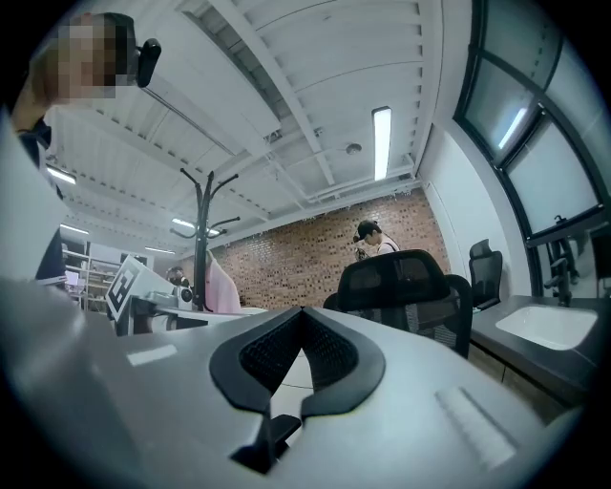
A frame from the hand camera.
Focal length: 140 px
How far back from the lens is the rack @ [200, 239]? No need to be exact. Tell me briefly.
About 2 feet from the camera.

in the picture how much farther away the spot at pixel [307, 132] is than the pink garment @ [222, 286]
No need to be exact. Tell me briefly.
It's 3 feet farther away.

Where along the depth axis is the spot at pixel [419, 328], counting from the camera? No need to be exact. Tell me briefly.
The camera is 1 foot from the spot at pixel [419, 328].

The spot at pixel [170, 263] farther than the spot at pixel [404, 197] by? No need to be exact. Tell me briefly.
Just about 8 feet.

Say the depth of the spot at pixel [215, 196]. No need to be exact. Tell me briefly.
Somewhere near 9 feet.

